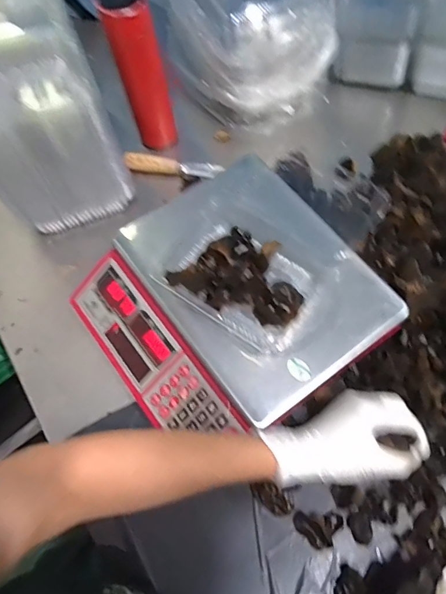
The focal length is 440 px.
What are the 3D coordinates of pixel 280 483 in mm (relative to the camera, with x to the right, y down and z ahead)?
(53, 169, 385)

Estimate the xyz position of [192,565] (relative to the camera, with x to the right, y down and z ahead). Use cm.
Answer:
(-3.2, 29.7, 47.9)

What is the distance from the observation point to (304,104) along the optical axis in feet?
2.485

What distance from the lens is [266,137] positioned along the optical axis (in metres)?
0.764

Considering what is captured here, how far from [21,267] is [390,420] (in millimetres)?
540

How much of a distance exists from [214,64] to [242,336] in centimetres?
43.5

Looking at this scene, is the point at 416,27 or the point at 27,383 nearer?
the point at 27,383

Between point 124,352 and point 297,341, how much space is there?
0.213 meters

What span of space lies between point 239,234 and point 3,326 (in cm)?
35.3

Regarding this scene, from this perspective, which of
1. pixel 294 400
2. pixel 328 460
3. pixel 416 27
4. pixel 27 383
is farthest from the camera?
pixel 416 27

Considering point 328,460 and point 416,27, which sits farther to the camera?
point 416,27

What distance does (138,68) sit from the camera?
0.631 meters

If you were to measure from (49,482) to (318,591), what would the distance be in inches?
11.93

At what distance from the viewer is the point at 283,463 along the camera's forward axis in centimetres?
38.3

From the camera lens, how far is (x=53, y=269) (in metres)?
0.656

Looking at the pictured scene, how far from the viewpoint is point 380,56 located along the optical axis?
740 mm

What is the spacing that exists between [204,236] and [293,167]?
0.175 meters

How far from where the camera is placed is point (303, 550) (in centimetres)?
46.3

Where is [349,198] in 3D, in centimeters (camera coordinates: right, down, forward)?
(19.2, -14.8, 65.5)

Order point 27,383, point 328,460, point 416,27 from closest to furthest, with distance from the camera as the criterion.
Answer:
point 328,460
point 27,383
point 416,27

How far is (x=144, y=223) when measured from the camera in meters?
0.552

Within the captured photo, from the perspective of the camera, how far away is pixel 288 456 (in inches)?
15.14

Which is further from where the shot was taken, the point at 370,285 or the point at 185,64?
the point at 185,64
